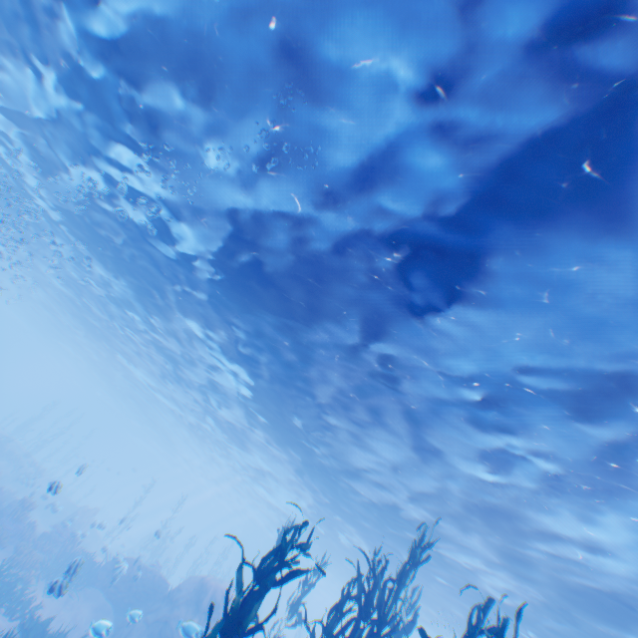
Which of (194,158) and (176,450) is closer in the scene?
(194,158)

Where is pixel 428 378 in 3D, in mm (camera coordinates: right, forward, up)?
(3315, 9688, -1801)

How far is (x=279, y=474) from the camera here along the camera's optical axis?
25859 mm

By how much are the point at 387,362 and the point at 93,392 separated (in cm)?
7999

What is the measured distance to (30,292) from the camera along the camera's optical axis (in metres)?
37.8

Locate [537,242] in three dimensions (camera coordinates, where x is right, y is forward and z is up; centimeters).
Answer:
(406, 591, 141)

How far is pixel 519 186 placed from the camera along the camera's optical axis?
5547 millimetres

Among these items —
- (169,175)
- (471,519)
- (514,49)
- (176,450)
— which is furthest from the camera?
(176,450)

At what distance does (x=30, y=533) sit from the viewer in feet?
61.8

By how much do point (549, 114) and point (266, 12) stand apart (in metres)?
5.39

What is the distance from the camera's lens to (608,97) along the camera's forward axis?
439 cm

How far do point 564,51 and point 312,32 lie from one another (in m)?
4.10

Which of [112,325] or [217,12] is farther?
[112,325]

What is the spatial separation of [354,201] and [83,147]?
11.8 m

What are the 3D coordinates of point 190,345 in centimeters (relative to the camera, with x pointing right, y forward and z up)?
(-768, 1912, -158)

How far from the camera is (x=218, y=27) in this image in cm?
672

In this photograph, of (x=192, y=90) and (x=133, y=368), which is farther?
(x=133, y=368)

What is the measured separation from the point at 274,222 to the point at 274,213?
29 cm

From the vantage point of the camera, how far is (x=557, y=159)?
16.6 ft

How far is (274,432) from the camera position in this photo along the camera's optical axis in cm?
2034

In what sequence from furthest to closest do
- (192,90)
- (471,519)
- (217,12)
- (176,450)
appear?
(176,450), (471,519), (192,90), (217,12)

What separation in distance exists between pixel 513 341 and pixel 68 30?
48.3ft

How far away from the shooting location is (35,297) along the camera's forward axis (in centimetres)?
3803
